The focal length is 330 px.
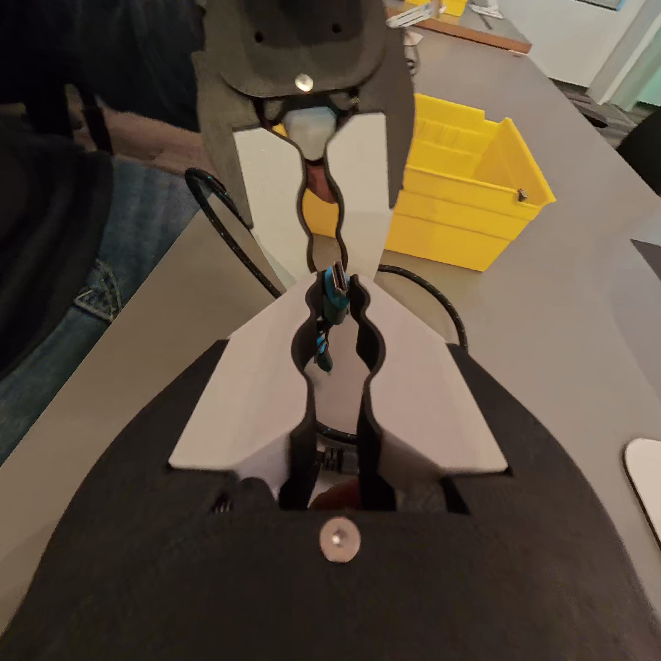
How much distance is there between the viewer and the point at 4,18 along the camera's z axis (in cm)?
24.1

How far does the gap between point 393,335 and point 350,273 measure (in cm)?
6.9

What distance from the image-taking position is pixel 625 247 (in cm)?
45.7

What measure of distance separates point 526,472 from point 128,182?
0.425 metres

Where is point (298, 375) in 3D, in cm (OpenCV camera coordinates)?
(-0.7, 1.1, 8.5)

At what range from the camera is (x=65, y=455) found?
0.206 meters

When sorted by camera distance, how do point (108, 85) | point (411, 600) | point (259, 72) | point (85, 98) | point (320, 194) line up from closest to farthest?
point (411, 600) → point (259, 72) → point (320, 194) → point (108, 85) → point (85, 98)

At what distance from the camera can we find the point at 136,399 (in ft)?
0.757

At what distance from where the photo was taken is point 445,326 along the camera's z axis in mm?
314

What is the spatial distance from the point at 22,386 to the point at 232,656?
0.290 m

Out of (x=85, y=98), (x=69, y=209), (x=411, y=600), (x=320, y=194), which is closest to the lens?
(x=411, y=600)

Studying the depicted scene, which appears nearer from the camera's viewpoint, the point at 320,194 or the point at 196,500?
the point at 196,500

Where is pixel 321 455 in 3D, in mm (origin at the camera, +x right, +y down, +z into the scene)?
(-5, 77, 217)

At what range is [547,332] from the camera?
33.0 centimetres

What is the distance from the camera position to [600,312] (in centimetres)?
36.2

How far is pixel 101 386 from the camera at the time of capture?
232mm

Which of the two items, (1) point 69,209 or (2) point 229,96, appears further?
(1) point 69,209

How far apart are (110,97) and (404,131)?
278 mm

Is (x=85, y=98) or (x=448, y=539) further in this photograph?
(x=85, y=98)

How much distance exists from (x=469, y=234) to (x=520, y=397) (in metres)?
0.161

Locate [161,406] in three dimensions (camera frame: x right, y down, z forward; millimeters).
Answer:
(-37, 16, 77)

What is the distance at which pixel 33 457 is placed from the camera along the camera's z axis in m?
0.203

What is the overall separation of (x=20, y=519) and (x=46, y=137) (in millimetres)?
331
